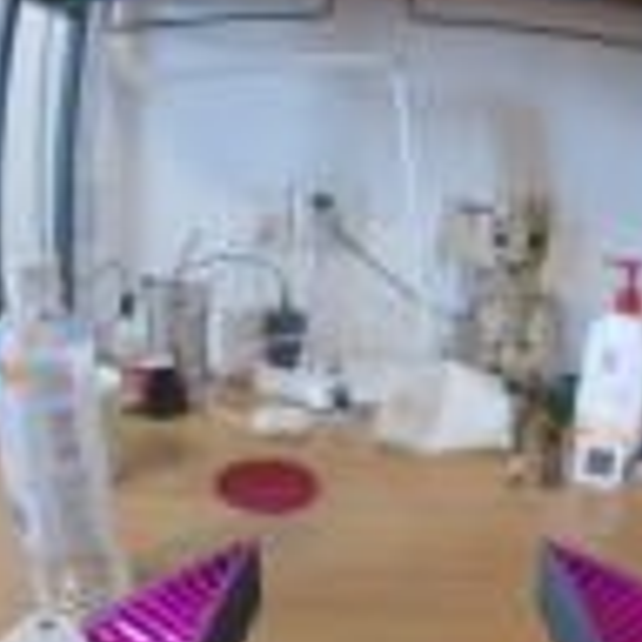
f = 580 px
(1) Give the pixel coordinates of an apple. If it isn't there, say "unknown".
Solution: unknown
(2) From where the camera sits, does the spot at (438, 551) lie nearer than the spot at (150, 331)? (Y/N)
Solution: Y
(3) Can you see the socket? (Y/N)
Solution: Y
